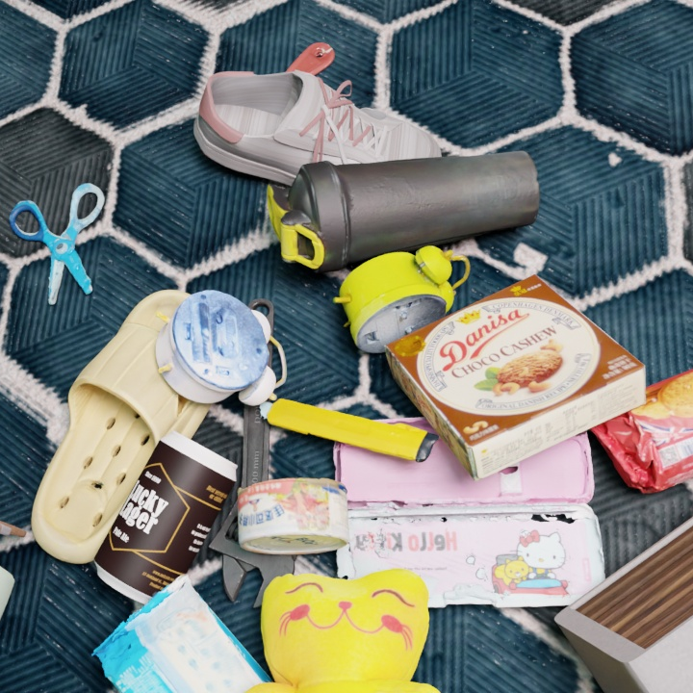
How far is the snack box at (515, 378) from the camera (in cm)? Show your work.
Opposite edges: (424, 418), (606, 332)
Physical span across the line of sight ≈ 15.8 cm
Span in pixels = sqrt((606 - 424)^2 + (418 - 332)^2) = 201 px
Focal length ≈ 880 px
Depth = focal length * physical span / span in pixels = 880 * 15.8 / 201 = 69.2 cm
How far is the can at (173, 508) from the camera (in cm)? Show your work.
Opposite edges: (206, 447), (123, 595)
Physical span across the line of sight ≈ 13.7 cm
Span in pixels = sqrt((206 - 123)^2 + (595 - 447)^2) = 170 px
Depth = focal length * physical span / span in pixels = 880 * 13.7 / 170 = 70.9 cm
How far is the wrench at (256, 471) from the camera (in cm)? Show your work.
Opposite edges: (249, 303), (272, 578)
Physical span across the line of sight ≈ 23.7 cm
Span in pixels = sqrt((272 - 249)^2 + (578 - 303)^2) = 276 px
Depth = focal length * physical span / span in pixels = 880 * 23.7 / 276 = 75.6 cm
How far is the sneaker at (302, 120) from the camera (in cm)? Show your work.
Opposite edges: (196, 140), (432, 136)
Physical span across the line of sight ≈ 21.4 cm
Span in pixels = sqrt((432 - 196)^2 + (140 - 136)^2) = 236 px
Depth = focal length * physical span / span in pixels = 880 * 21.4 / 236 = 79.8 cm
